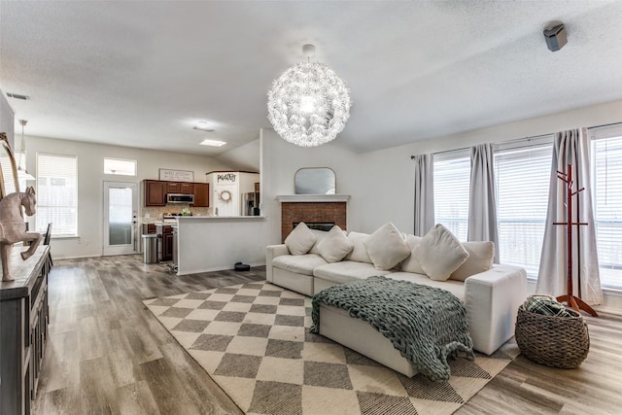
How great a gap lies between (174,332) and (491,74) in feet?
14.1

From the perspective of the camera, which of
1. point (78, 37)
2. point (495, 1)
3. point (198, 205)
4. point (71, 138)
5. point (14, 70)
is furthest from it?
point (198, 205)

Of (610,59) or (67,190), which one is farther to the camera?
(67,190)

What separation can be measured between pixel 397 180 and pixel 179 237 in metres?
4.21

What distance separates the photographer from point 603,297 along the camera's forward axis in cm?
323

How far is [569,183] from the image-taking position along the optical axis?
3246 millimetres

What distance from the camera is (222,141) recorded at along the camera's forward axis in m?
6.57

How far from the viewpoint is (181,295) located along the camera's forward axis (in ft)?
11.9

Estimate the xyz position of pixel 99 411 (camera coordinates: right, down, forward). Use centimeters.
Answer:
(-120, 116, 157)

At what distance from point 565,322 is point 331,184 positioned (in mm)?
4574

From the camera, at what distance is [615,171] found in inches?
127

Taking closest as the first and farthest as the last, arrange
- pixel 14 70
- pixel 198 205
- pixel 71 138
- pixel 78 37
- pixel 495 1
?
pixel 495 1, pixel 78 37, pixel 14 70, pixel 71 138, pixel 198 205

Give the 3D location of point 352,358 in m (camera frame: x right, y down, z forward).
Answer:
(0.32, 1.16, 2.13)

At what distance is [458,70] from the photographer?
10.4ft

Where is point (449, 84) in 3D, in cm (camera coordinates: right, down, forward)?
(174, -155, 347)

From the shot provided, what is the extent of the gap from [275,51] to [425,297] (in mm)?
2728

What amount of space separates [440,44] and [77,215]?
8097 mm

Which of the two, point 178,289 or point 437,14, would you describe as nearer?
point 437,14

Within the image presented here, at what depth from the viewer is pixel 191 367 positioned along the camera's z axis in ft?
6.60

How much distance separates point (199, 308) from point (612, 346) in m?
3.91

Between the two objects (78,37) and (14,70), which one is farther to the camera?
(14,70)

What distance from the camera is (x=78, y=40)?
2629 millimetres

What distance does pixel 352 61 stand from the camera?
9.98ft
